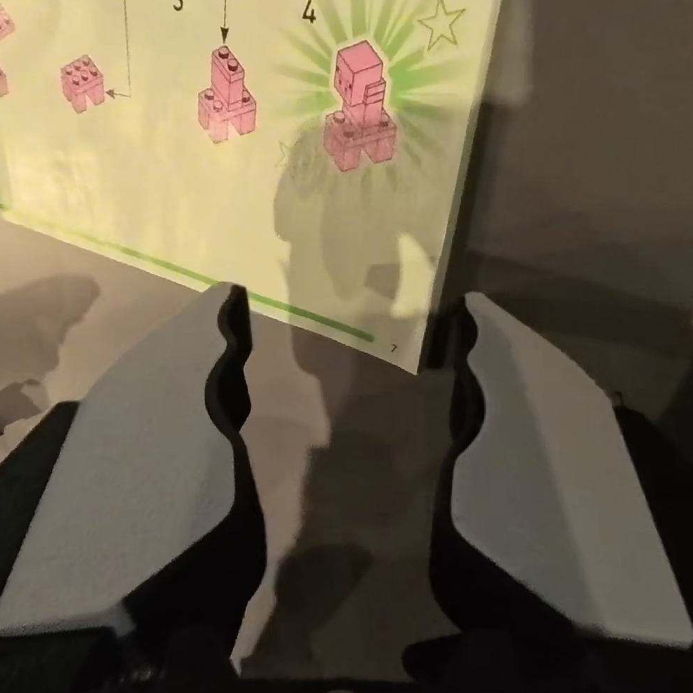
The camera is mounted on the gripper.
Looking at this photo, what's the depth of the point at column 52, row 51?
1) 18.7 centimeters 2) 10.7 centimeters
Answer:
1
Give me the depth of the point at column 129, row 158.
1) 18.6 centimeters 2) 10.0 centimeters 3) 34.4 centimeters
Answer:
1
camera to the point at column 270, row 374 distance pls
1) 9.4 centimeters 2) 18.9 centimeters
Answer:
2
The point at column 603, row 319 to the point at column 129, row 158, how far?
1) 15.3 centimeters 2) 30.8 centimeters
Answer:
1
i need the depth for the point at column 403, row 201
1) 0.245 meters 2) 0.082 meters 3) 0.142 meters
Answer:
3
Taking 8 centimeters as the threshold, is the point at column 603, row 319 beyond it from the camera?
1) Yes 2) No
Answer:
1
